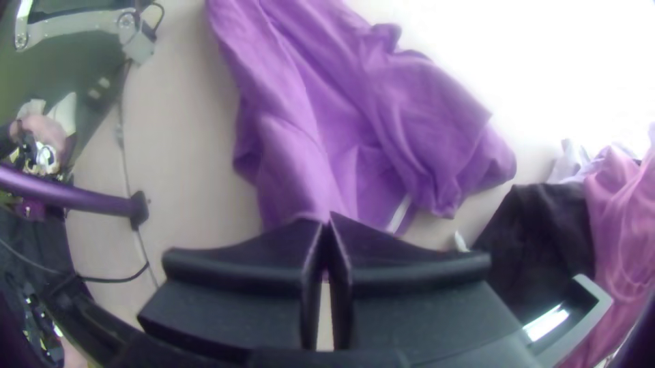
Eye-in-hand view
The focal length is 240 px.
Which has more distance from the camera: the point at (x=172, y=17) or the point at (x=479, y=14)?
the point at (x=172, y=17)
Estimate the camera's range to the point at (x=230, y=202). No need to be exact.
I'd say 24 centimetres.
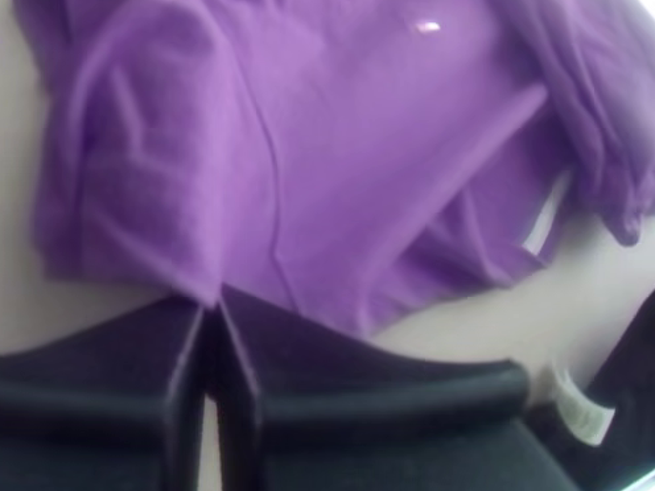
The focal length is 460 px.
Which has more distance from the camera: the point at (x=23, y=151) or the point at (x=477, y=305)?
the point at (x=477, y=305)
Estimate the camera's range to the point at (x=502, y=243). No need to be exact.
I'd say 19 centimetres.
